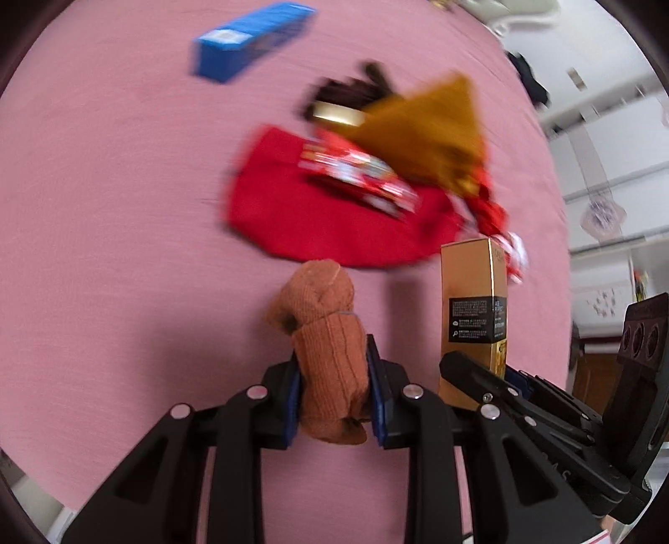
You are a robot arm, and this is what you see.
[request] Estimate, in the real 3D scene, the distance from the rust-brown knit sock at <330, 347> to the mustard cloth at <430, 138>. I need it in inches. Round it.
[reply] Roughly 6 inches.
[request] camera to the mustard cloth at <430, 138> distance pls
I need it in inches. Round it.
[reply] 6 inches or so.
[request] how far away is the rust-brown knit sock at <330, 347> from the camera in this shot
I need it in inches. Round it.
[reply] 4 inches or so.
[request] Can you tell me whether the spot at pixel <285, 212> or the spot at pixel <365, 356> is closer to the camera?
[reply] The nearer one is the spot at pixel <365, 356>.
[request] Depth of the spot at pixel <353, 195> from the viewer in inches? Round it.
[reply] Estimated at 8 inches.
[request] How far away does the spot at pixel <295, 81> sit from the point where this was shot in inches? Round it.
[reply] Looks like 8 inches.
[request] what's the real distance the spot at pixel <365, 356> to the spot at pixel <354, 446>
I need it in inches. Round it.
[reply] It's about 5 inches.
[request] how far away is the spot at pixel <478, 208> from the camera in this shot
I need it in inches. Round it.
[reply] The spot at pixel <478, 208> sits about 10 inches away.
